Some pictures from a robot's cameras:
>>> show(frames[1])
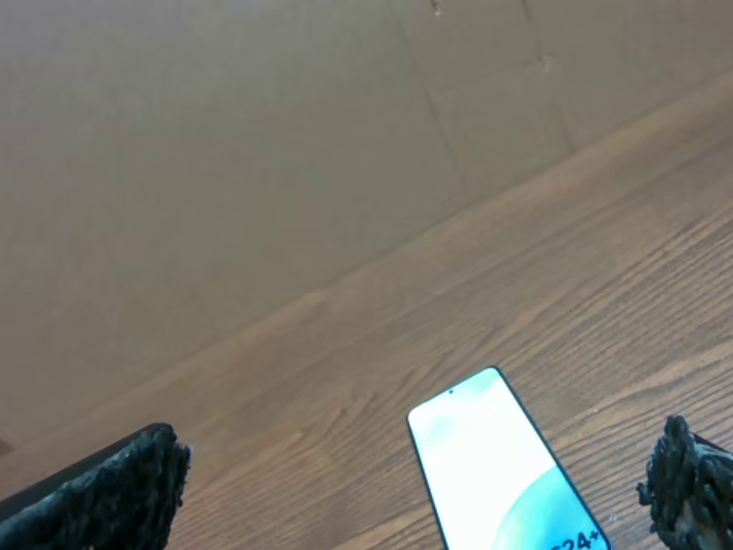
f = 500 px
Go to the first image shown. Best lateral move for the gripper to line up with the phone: right.
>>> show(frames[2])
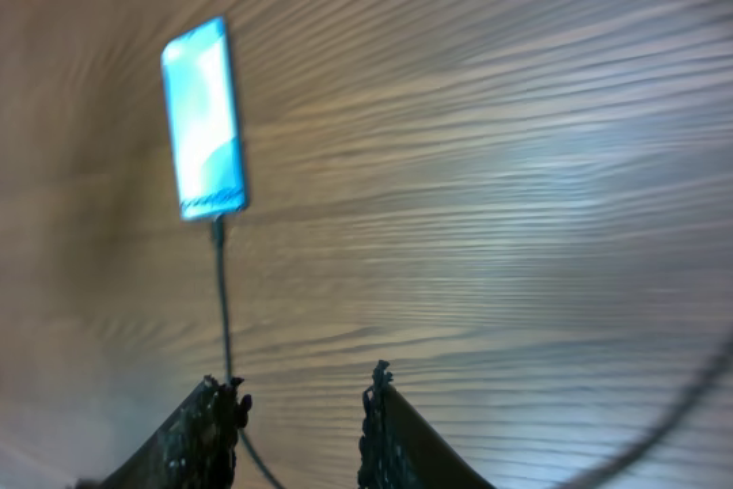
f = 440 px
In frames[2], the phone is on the left.
